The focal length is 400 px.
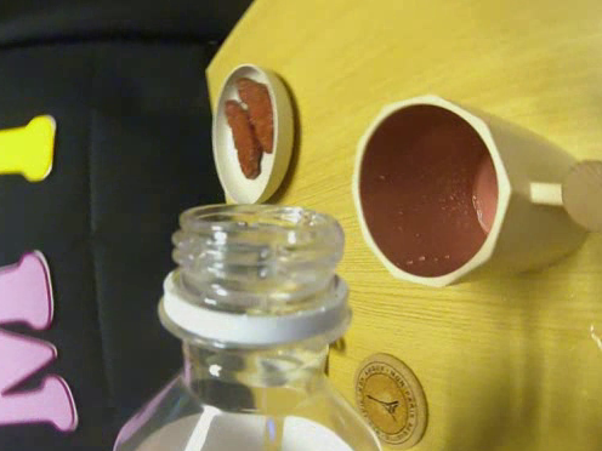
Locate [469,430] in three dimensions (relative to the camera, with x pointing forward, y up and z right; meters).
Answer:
(0.229, -0.156, 0.127)

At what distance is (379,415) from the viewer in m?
0.32

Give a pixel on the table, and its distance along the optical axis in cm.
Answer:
(554, 411), 17.2 cm

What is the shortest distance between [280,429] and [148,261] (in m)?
0.67

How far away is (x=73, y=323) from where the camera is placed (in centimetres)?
59.4

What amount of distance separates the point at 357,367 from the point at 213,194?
0.52 metres

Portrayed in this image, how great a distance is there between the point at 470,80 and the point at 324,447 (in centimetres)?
26.6

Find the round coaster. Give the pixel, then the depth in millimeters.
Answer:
[391, 400], 307 millimeters

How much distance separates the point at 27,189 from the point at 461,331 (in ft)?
2.48

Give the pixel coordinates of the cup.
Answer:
[470,190]

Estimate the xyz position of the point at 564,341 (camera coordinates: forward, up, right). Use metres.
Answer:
(0.177, -0.061, 0.149)

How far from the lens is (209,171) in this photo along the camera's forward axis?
0.78 meters

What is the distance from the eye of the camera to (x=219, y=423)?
0.223 ft

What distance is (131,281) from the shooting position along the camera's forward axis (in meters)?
0.66

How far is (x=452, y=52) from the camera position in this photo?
9.84 inches

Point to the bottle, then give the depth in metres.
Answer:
[248, 435], 0.067 metres

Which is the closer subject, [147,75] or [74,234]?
[74,234]

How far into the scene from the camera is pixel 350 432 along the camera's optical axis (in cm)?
7.7

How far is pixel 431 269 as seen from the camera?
0.17 m

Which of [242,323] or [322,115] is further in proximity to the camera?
[322,115]

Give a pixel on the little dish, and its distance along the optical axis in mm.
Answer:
(255, 132), 495 mm

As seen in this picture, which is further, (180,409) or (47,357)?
(47,357)
